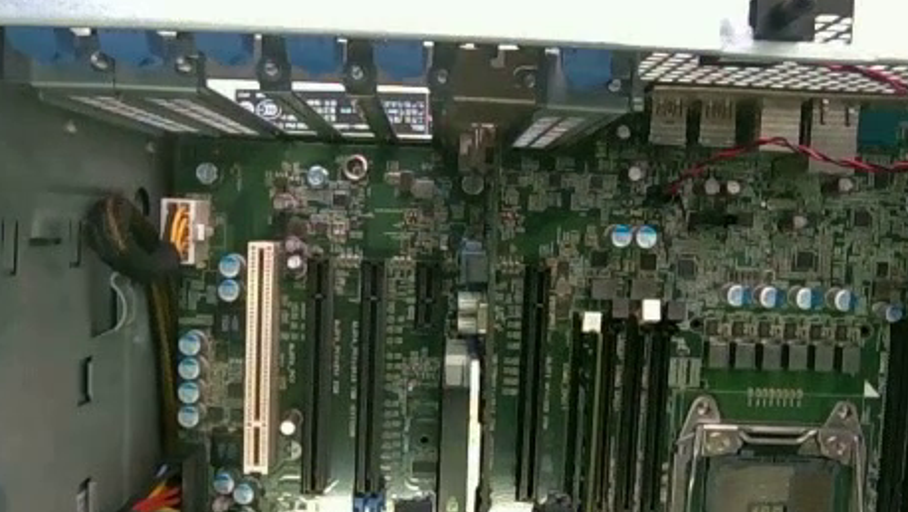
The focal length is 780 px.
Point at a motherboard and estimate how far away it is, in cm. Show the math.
Location: (641, 320)
Edge pixels: (209, 451), (894, 393)
Size in pixels = √((894 − 209)² + (451 − 393)²) = 687 px
Physical size ≈ 26.7 cm
Distance from the camera = focal length × physical size ÷ size in pixels = 780 × 26.7 ÷ 687 = 30.3 cm
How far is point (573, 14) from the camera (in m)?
0.144
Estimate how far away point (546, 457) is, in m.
0.301
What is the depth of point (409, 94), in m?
0.189
